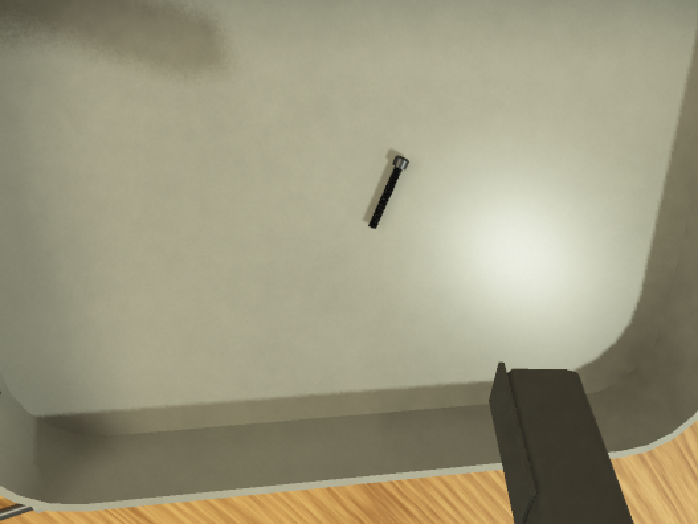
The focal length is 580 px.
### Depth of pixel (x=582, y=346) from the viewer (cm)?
It's about 22.1 centimeters away.

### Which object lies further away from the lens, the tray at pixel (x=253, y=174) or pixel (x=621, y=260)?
pixel (x=621, y=260)

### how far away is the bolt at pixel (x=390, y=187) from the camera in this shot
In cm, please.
Roughly 18.1 centimeters from the viewpoint.

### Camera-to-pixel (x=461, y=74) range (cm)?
That's 17.4 centimeters.

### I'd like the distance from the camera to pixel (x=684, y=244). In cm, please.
20.8 centimeters or so.

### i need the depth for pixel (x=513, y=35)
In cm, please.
Around 17.1 centimeters.

